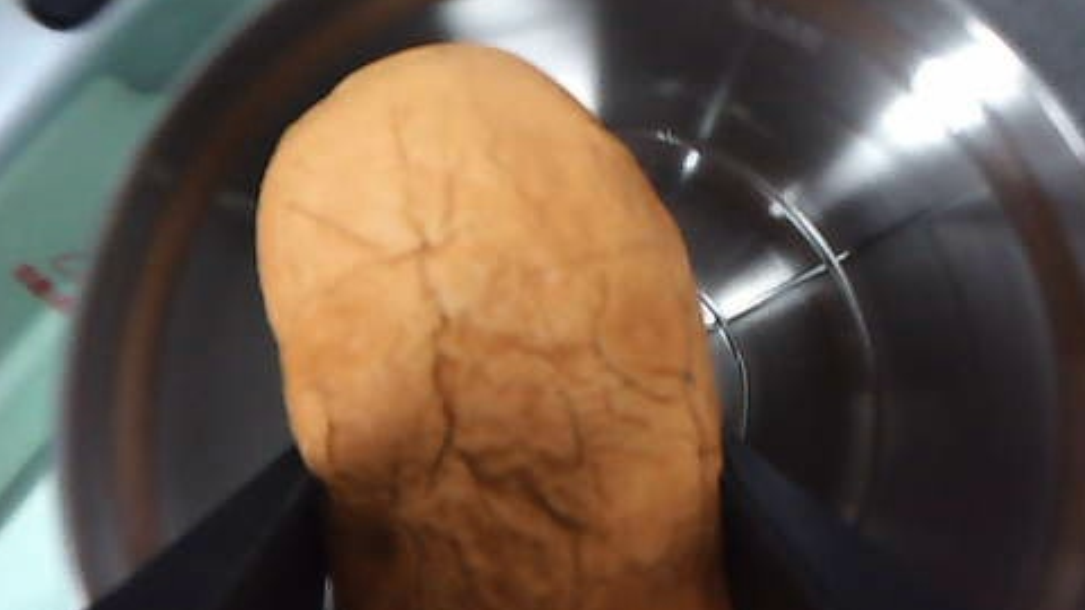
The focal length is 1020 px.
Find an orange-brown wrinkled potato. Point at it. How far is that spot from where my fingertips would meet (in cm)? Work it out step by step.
Where the fingertips would meet: at (523, 469), depth ≈ 12.3 cm
Orange-brown wrinkled potato: at (498, 410), depth ≈ 10.3 cm
Forward = object depth - fingertip depth = 10.3 - 12.3 = -2.0 cm
Right of the fingertips ≈ -0.3 cm
Down from the fingertips ≈ -1.1 cm
Distance = sqrt(forward^2 + right^2 + down^2) = sqrt((-2.0)^2 + (-0.3)^2 + (-1.1)^2) = 2.3 cm
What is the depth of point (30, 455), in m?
0.225
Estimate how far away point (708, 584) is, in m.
0.103
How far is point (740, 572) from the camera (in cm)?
10.1
